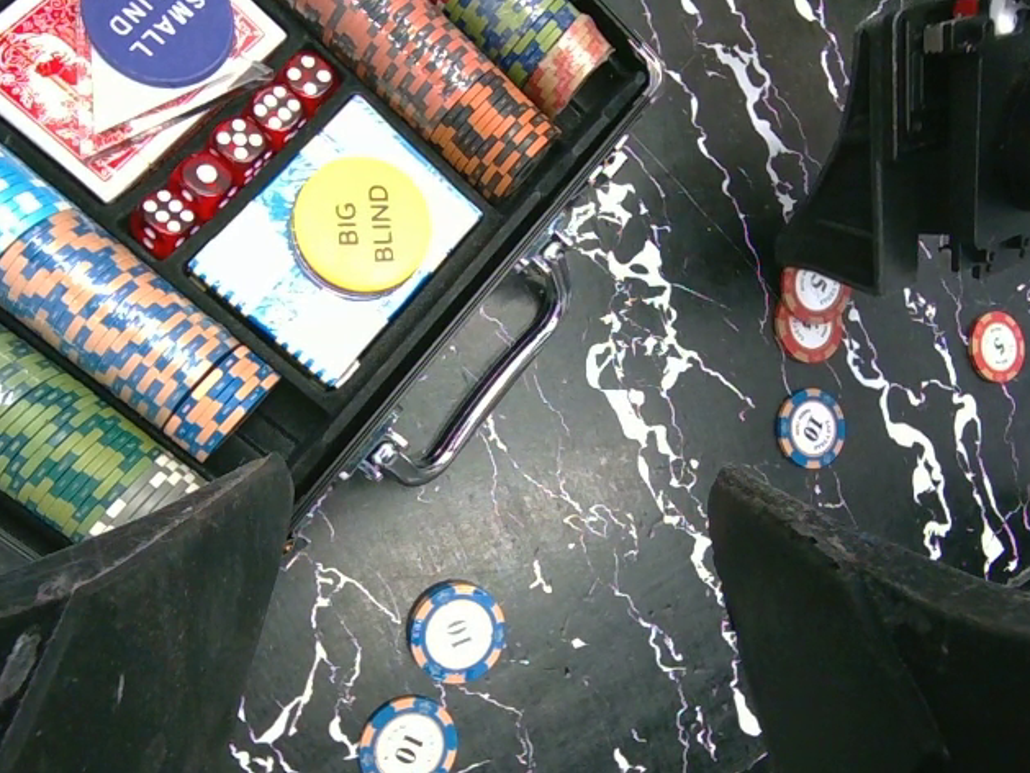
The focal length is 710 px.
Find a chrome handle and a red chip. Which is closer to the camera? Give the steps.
Chrome handle: pixel (544, 269), depth: about 28.1 cm
Red chip: pixel (996, 334), depth: about 39.5 cm
Depths: 28.1 < 39.5
Answer: chrome handle
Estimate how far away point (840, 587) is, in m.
0.090
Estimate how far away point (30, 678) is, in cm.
6.9
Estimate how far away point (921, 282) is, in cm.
38.3
